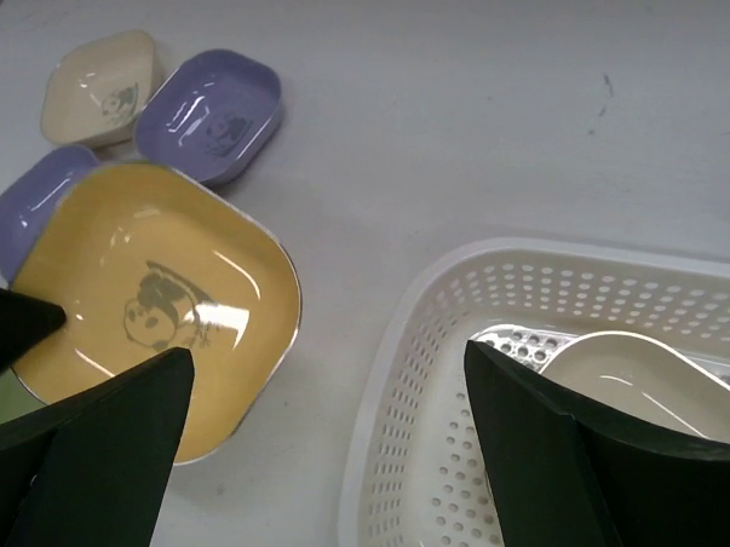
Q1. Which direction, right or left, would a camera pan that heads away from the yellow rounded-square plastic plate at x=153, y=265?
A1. right

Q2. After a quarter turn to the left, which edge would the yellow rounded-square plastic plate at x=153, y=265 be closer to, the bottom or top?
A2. bottom

